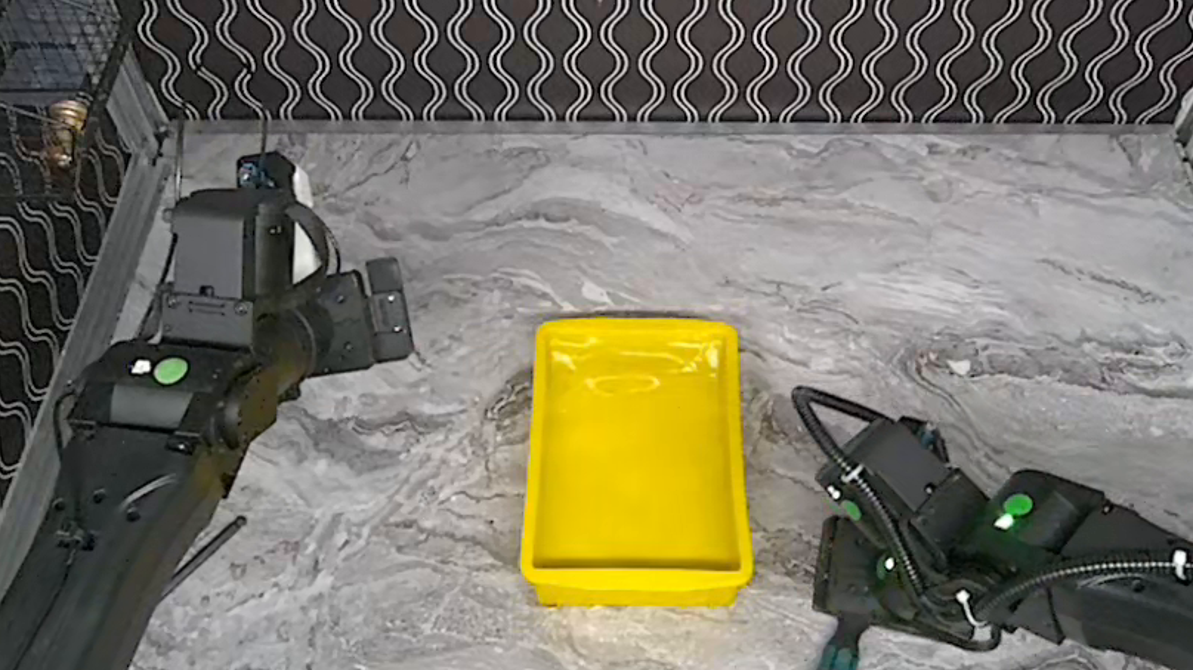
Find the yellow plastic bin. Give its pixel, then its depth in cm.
(637, 479), 97.1 cm
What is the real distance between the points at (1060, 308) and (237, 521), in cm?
78.9
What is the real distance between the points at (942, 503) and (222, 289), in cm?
42.8
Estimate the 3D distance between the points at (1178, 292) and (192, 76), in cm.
105.7
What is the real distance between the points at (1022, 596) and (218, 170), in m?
0.929
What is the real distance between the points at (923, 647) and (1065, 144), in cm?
60.9
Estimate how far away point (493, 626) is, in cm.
88.5
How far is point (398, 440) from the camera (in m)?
0.990
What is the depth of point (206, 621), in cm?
88.5
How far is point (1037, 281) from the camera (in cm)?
110.5
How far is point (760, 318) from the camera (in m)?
1.073
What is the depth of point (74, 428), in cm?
51.9
